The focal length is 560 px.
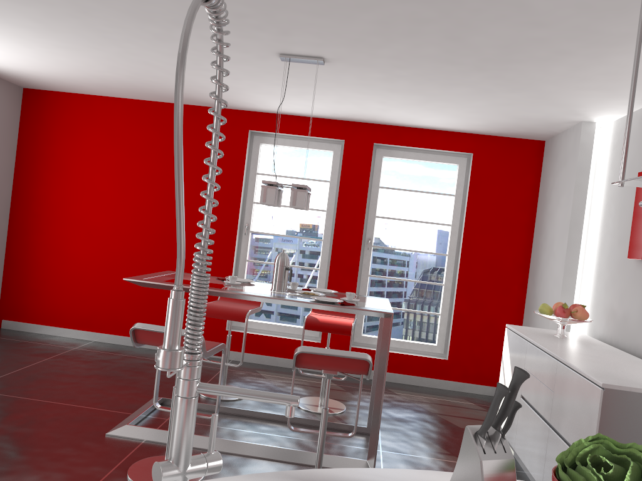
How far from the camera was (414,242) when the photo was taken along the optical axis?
5772 millimetres

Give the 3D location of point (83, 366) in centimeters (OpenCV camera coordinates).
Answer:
(-211, 112, 495)

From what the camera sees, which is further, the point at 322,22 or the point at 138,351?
the point at 138,351

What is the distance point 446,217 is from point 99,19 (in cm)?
369

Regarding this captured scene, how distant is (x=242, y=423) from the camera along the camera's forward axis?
401 cm

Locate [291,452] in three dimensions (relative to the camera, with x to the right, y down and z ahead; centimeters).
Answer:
(-18, 133, 348)

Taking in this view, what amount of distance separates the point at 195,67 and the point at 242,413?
2.69 metres

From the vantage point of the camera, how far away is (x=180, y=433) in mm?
984

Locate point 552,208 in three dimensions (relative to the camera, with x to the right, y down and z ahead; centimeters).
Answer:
(212, -30, 510)

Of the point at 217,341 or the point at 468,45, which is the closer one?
the point at 468,45

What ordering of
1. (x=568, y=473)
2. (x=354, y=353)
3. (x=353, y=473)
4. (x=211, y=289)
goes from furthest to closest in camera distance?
1. (x=211, y=289)
2. (x=354, y=353)
3. (x=353, y=473)
4. (x=568, y=473)

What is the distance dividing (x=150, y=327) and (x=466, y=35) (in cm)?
231

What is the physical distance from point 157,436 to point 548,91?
350cm

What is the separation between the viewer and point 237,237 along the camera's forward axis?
229 inches

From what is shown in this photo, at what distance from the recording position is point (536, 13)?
2673mm

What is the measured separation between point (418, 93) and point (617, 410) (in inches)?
105

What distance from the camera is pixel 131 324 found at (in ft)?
19.3

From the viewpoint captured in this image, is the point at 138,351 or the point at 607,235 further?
the point at 138,351

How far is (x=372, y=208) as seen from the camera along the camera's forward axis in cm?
579

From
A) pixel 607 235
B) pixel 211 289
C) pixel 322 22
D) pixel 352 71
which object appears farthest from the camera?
pixel 607 235

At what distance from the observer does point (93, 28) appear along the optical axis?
12.1 feet

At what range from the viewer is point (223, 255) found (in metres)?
5.81

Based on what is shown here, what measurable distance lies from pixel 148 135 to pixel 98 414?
10.1ft
